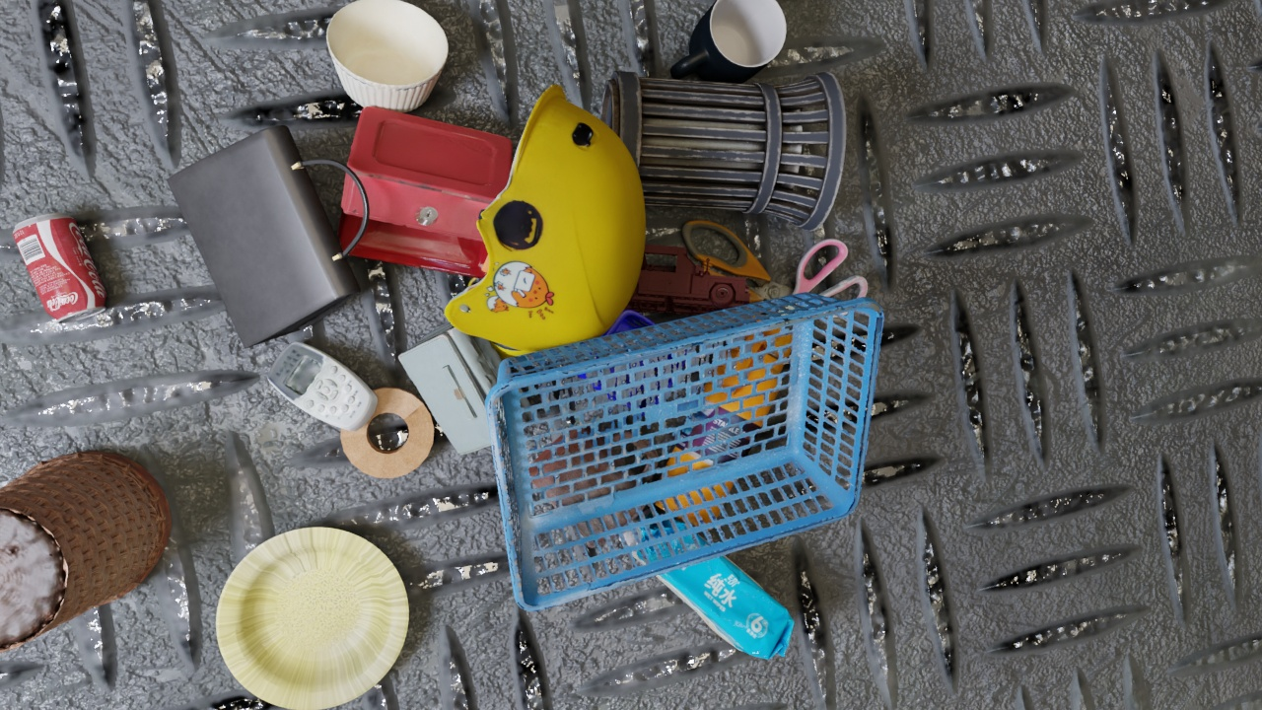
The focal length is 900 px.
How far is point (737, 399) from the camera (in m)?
0.945
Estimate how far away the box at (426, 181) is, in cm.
89.3
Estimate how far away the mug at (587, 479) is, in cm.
96.1
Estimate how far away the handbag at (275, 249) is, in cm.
84.6
